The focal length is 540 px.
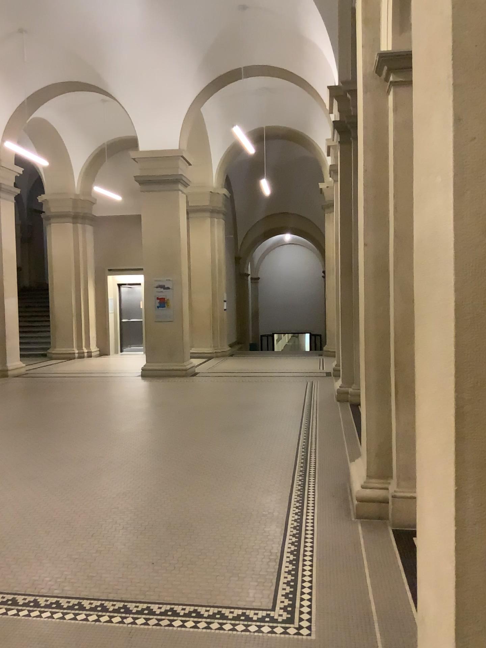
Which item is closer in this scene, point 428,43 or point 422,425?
point 422,425

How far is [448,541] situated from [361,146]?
3.17 metres

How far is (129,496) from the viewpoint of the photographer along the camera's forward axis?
4270 millimetres

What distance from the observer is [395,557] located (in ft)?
10.5

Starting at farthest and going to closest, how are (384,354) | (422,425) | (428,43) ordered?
(384,354) → (428,43) → (422,425)

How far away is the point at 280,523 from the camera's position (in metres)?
3.71

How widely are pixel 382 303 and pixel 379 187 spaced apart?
0.82 metres

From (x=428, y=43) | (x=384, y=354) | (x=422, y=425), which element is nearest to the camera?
(x=422, y=425)

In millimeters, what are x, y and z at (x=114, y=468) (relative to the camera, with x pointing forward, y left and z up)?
(4918, 1172, -1386)

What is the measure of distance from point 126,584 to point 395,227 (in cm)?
275

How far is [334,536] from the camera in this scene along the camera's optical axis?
3502 mm

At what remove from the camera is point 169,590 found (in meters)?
2.91

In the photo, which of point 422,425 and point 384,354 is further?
point 384,354

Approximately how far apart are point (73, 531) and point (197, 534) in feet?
2.79

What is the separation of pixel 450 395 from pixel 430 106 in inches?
31.0

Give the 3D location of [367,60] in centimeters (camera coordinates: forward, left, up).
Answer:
(387, -90, 185)

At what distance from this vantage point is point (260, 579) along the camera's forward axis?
2998 millimetres

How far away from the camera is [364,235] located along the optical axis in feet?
12.8

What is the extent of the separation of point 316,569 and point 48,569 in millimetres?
1568

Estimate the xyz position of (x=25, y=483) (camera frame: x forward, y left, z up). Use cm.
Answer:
(453, 183, -140)

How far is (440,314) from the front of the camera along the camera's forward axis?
54.6 inches

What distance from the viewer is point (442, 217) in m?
1.35
